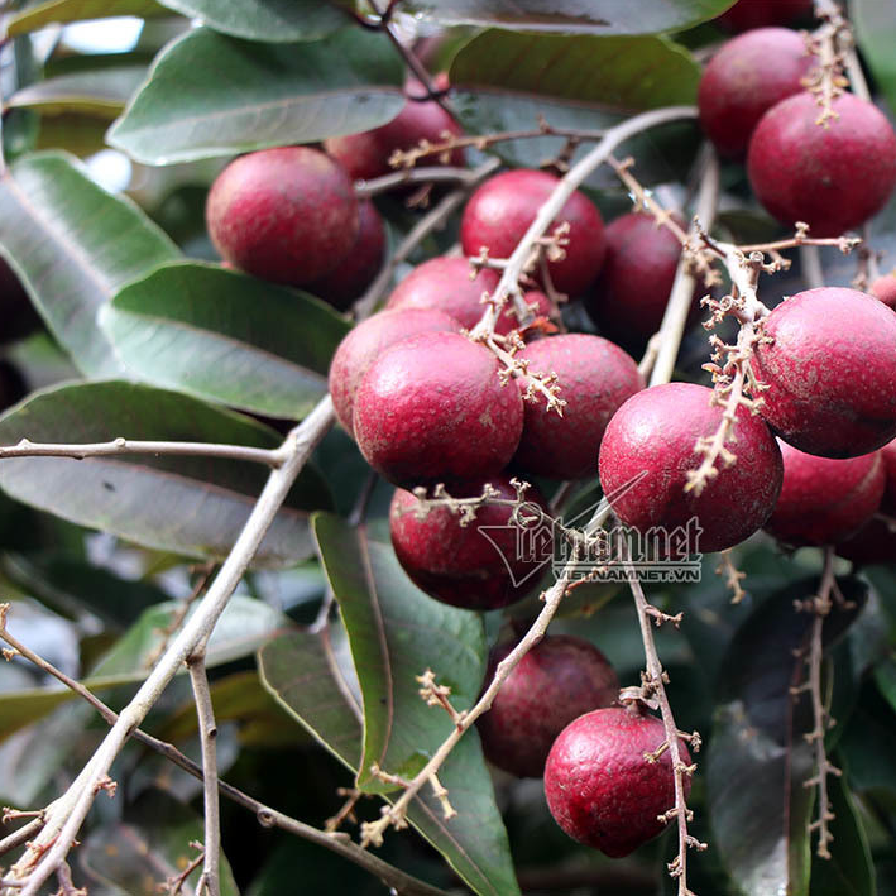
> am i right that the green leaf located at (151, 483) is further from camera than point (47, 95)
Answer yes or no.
no
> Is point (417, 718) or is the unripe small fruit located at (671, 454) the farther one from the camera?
point (417, 718)
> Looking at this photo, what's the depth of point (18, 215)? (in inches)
13.7 in
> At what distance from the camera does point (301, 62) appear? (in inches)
12.7 in
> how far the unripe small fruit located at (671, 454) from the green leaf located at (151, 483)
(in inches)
4.6 in
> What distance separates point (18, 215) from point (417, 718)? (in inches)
6.0 in
